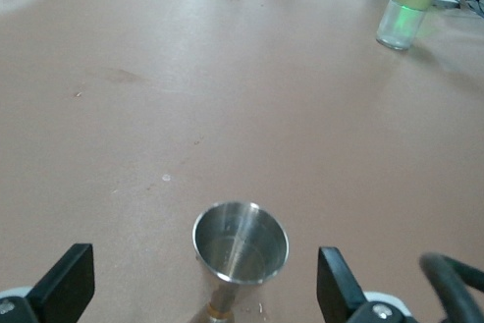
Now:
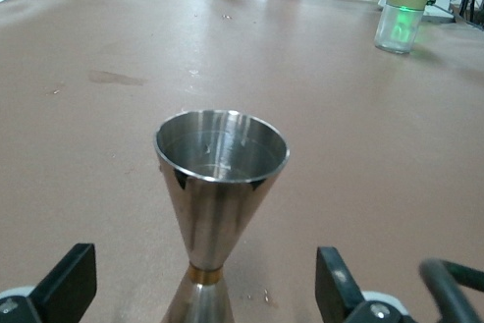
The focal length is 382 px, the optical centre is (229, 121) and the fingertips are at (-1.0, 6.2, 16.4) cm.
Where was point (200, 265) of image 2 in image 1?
[216, 307]
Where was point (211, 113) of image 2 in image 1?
[233, 203]
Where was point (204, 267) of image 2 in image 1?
[219, 309]
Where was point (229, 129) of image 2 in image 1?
[248, 216]
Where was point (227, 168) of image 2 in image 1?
[245, 244]
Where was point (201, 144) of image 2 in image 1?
[224, 223]
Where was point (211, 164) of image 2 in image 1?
[231, 236]
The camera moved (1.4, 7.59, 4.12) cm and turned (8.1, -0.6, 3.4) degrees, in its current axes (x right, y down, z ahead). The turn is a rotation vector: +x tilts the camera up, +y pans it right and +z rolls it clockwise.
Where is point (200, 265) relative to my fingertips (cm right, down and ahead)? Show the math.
Match in image 1: (216, 307)
Lens distortion: small
Without the rotation = (216, 307) rotated by (-8.1, 0.6, -3.4) degrees = (233, 380)
Disparity in y = 380 - 265 = 115 px
Pixels from centre = 380 - 121 = 259 px
Depth = (focal length * move down - pixels from centre * move ahead) / disparity = (382 * 7.59 - 259 * 4.12) / 115 = (2899.38 - 1067.08) / 115 = 1832.3 / 115 = 15.9 cm
Right of the camera = (x - centre x) * depth / focal length = (200 - 229) * 15.9 / 382 = -1.2 cm
Down from the camera = (y - centre y) * depth / focal length = (265 - 121) * 15.9 / 382 = 6.0 cm
From the fingertips = (right, down, depth) - fingertips = (-1.2, 6.0, 15.9) - (-1.0, 6.2, 16.4) = (-0.2, -0.2, -0.5) cm
Is that point where the fingertips would close? yes
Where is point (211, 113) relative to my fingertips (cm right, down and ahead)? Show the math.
Match in image 1: (233, 203)
Lens distortion: small
Without the rotation = (233, 203) rotated by (-8.1, 0.6, -3.4) degrees = (244, 261)
Disparity in y = 261 - 113 = 148 px
Pixels from centre = 261 - 121 = 140 px
Depth = (focal length * move down - pixels from centre * move ahead) / disparity = (382 * 7.59 - 140 * 4.12) / 148 = (2899.38 - 576.8) / 148 = 2322.58 / 148 = 15.7 cm
Right of the camera = (x - centre x) * depth / focal length = (211 - 229) * 15.7 / 382 = -0.7 cm
Down from the camera = (y - centre y) * depth / focal length = (113 - 121) * 15.7 / 382 = -0.3 cm
From the fingertips = (right, down, depth) - fingertips = (-0.7, -0.3, 15.7) - (-1.0, 6.2, 16.4) = (0.3, -6.5, -0.7) cm
Is that point where the fingertips would close? no
